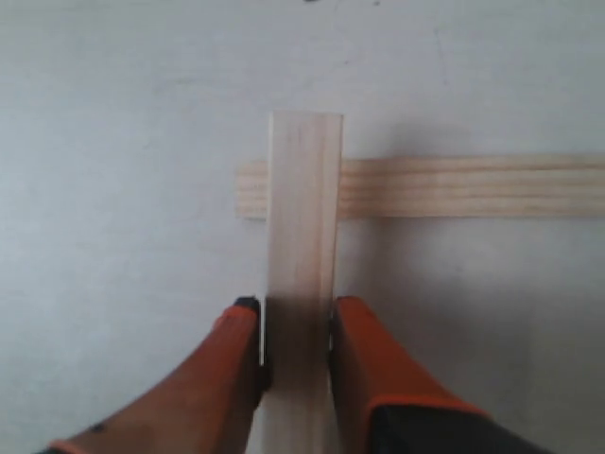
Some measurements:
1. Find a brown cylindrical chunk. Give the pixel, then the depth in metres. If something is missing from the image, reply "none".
none
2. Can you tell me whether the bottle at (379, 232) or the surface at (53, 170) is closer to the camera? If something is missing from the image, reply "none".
none
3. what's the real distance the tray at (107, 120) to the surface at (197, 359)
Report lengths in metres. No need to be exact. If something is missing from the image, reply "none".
none
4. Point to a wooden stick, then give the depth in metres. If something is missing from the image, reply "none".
(304, 208), 0.11 metres
